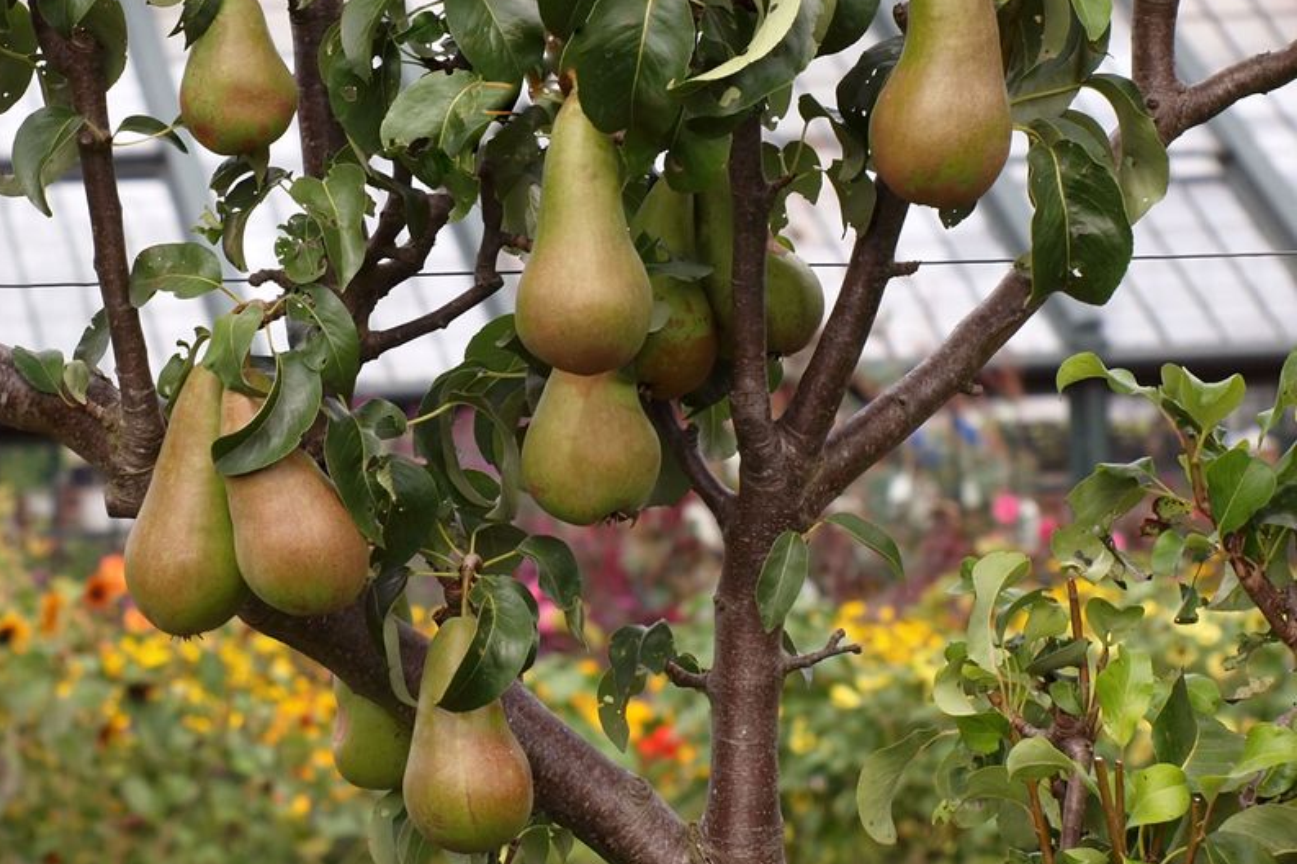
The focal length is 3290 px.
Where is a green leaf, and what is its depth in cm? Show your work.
Position in the image: (1075, 221)
Edges: (1057, 133), (1093, 305)
Size in pixels = √((1093 − 1057)² + (305 − 133)²) = 176 px
Physical size ≈ 7.3 cm
Depth = focal length × physical size / size in pixels = 3290 × 7.3 / 176 = 136.5 cm
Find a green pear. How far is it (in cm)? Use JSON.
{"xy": [944, 79], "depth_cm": 129.0}
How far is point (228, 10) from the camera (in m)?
1.375
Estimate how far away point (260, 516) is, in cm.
133.4
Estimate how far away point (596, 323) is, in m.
1.291
